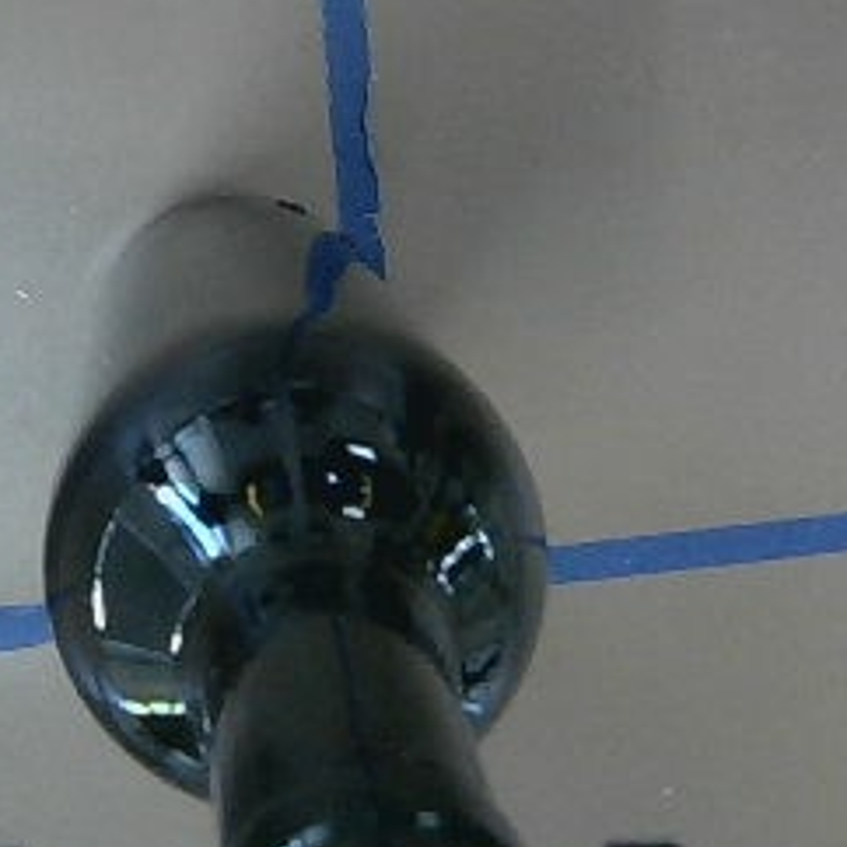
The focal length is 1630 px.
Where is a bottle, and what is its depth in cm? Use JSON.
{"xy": [295, 565], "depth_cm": 20.2}
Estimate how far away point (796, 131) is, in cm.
36.8
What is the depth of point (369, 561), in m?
0.203
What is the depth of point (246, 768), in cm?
17.1
